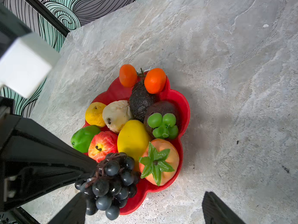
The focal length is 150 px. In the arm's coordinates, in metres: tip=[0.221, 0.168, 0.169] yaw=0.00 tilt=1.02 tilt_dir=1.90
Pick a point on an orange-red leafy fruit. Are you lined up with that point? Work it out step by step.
Orange-red leafy fruit: at (159, 161)
Spot straight below the gripper: (192, 200)
Offset right in the picture ~ -0.022 m
Offset up in the picture ~ 0.041 m
Picture right, in the arm's axes = (cos(yaw), sin(yaw)) = (cos(0.00), sin(0.00)) = (1.000, 0.000)
Picture up, in the arm's axes = (-sin(yaw), cos(yaw)) = (0.000, 1.000)
Move = offset right * picture right + offset up * picture up = -0.022 * (1.000, 0.000) + 0.041 * (0.000, 1.000) = (-0.022, 0.041) m
Goal = tip + move = (0.221, 0.168) + (-0.022, 0.041) = (0.199, 0.209) m
Distance to move = sqrt((-0.022)**2 + 0.041**2) = 0.047 m
Lined up (within 0.02 m)? 0.047 >= 0.02, so no
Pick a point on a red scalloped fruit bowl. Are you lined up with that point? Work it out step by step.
Red scalloped fruit bowl: at (183, 101)
Spot straight below the gripper: (192, 200)
Offset right in the picture ~ 0.013 m (measured parallel to the ground, though from here the point appears left of the landing spot)
Offset up in the picture ~ 0.137 m
Picture right, in the arm's axes = (cos(yaw), sin(yaw)) = (cos(0.00), sin(0.00)) = (1.000, 0.000)
Picture up, in the arm's axes = (-sin(yaw), cos(yaw)) = (0.000, 1.000)
Move = offset right * picture right + offset up * picture up = 0.013 * (1.000, 0.000) + 0.137 * (0.000, 1.000) = (0.013, 0.137) m
Goal = tip + move = (0.221, 0.168) + (0.013, 0.137) = (0.234, 0.305) m
Distance to move = sqrt(0.013**2 + 0.137**2) = 0.138 m
Lined up (within 0.02 m)? 0.138 >= 0.02, so no
